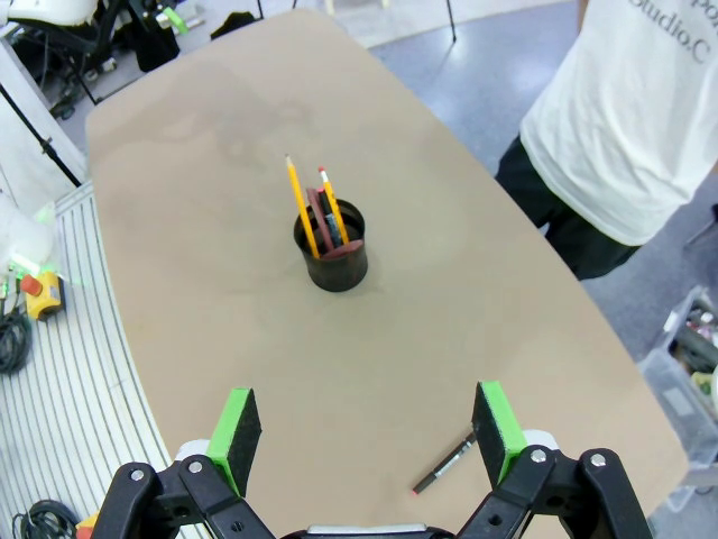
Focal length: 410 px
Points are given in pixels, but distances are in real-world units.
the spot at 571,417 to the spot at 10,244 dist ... 105.2 centimetres
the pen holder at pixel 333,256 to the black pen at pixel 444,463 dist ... 27.4 centimetres
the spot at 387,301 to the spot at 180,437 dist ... 32.8 centimetres
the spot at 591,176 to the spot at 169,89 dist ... 84.5 centimetres
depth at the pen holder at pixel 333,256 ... 46.4 centimetres
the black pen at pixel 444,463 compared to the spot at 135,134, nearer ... The black pen at pixel 444,463
